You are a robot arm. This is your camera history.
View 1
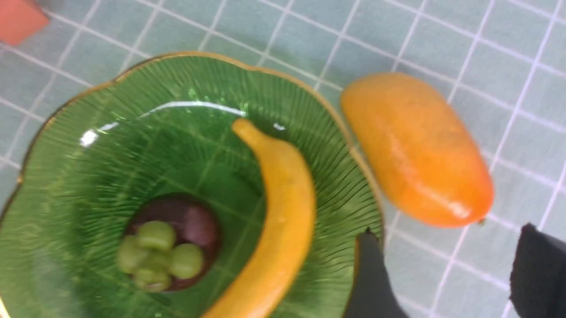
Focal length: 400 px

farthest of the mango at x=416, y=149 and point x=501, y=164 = point x=501, y=164
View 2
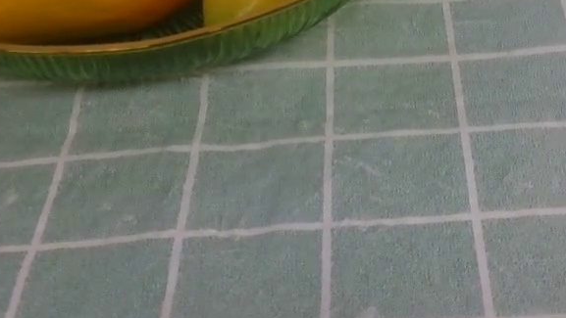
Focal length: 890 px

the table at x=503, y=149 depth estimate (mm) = 298
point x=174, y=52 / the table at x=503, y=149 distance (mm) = 120
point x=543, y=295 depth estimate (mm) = 255
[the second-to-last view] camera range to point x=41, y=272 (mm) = 284
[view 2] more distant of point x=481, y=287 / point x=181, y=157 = point x=181, y=157
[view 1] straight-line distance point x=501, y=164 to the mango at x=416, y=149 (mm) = 90
